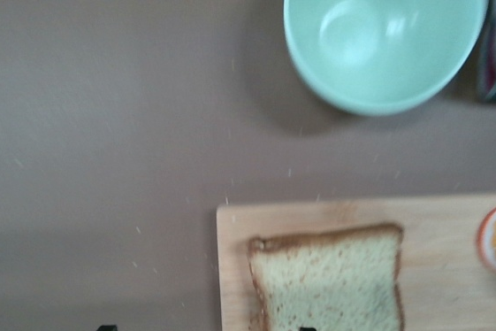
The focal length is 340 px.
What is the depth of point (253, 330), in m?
0.280
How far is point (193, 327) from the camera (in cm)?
29.2
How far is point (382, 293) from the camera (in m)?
0.270
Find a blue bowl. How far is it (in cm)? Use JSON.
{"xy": [374, 57], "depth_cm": 24.6}
